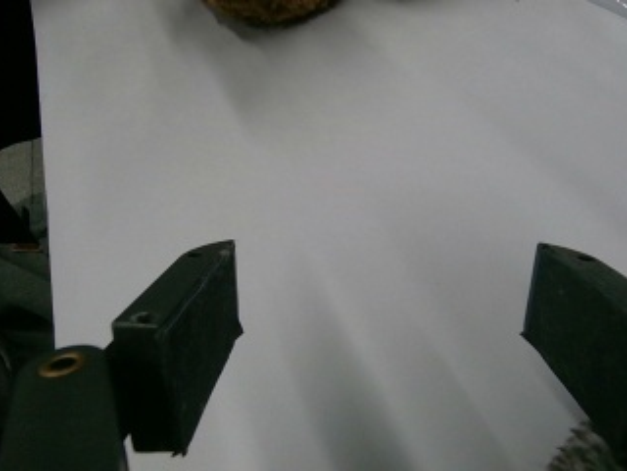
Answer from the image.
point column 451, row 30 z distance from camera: 23.8 cm
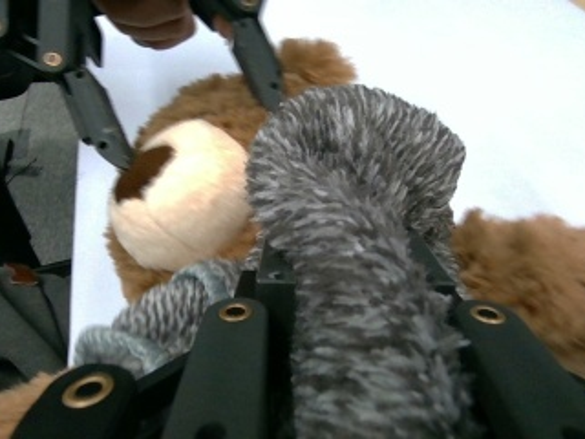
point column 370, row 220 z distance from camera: 7.7 cm
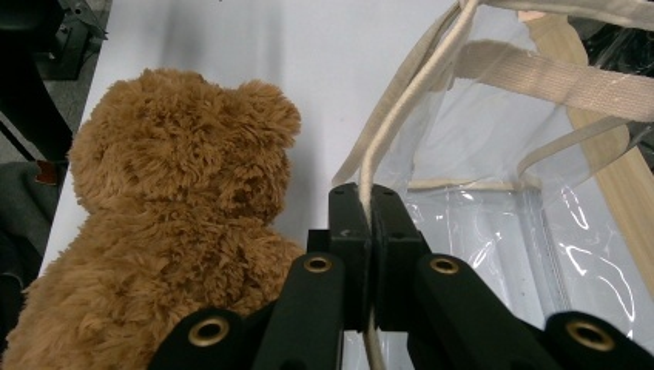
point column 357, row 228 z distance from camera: 8.0 cm
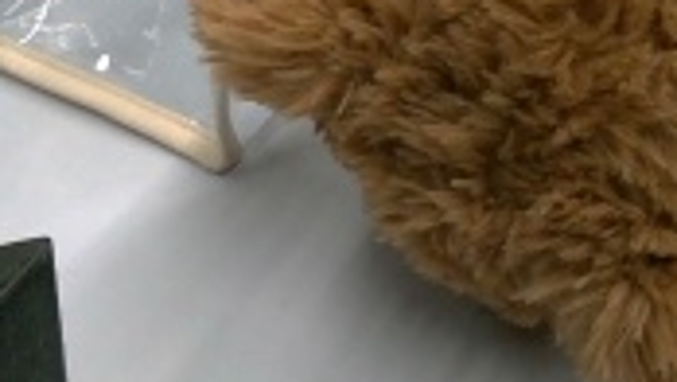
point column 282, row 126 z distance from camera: 27.5 cm
